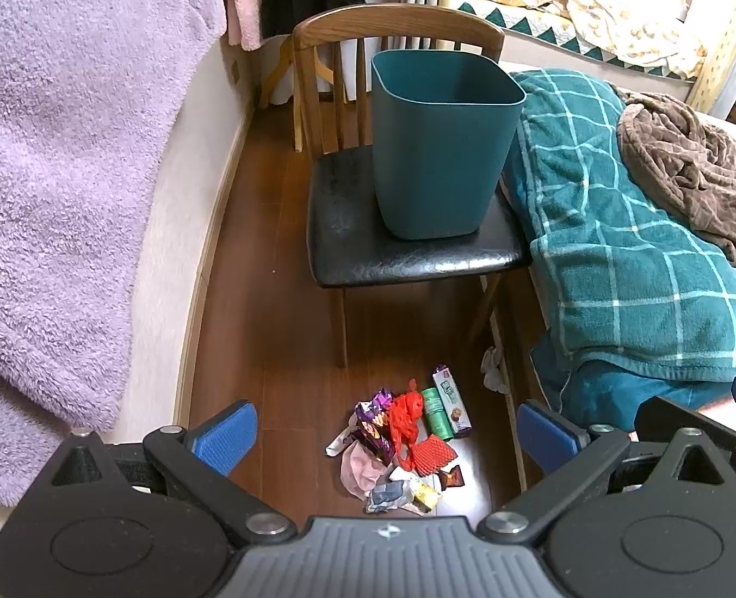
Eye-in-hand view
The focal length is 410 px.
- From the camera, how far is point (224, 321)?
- 1247 millimeters.
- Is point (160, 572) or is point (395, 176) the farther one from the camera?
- Point (395, 176).
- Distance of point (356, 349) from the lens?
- 1204 millimeters.
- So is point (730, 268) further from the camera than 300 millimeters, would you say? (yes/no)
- Yes.
